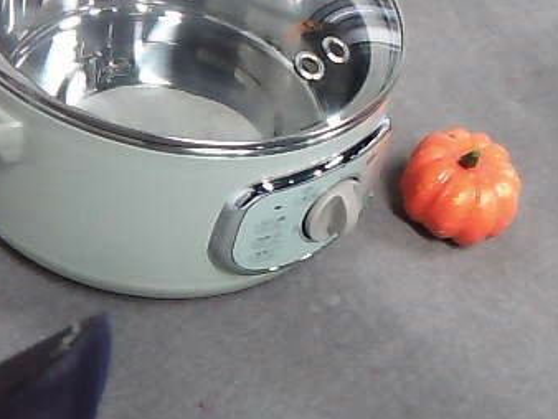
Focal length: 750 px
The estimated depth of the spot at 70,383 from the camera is 0.119 metres.
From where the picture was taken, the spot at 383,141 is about 0.409 metres away.
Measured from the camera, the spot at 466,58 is 0.659 metres away.
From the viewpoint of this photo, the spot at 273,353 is 0.432 metres away.
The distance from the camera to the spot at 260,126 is 0.505 metres.
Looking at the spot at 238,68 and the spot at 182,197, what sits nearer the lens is the spot at 182,197.
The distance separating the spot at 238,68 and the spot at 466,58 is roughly 0.258 metres.
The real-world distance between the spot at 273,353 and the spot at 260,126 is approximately 0.156 metres.
